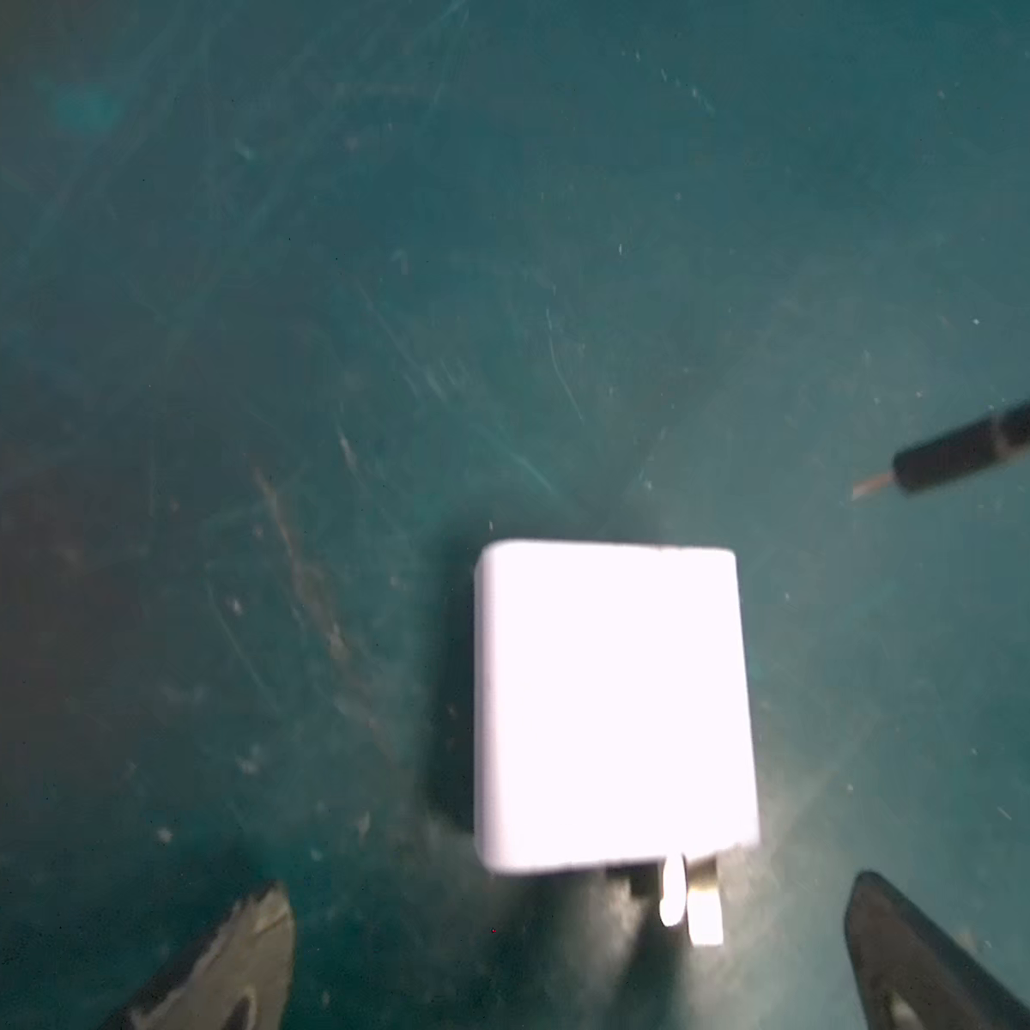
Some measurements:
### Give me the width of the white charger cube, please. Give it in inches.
about 1.9 inches

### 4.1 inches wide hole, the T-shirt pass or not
This photo doesn't show any T-shirt.

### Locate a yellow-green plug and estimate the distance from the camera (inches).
This image doesn't seem to have a yellow-green plug in it.

